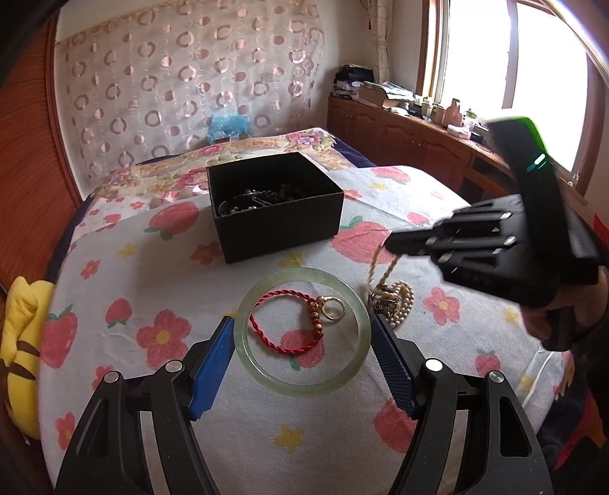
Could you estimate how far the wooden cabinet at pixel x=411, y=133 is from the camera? Approx. 1.25 m.
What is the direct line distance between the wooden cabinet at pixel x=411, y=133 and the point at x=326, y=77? Approx. 1.08 m.
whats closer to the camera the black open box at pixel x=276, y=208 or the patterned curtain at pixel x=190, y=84 The black open box.
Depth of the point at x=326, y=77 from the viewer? Approx. 1.68 m.
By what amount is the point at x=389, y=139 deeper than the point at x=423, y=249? Approx. 1.28 m.
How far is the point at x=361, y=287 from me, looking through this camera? Approx. 0.21 m.
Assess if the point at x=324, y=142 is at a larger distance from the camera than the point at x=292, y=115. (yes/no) No.
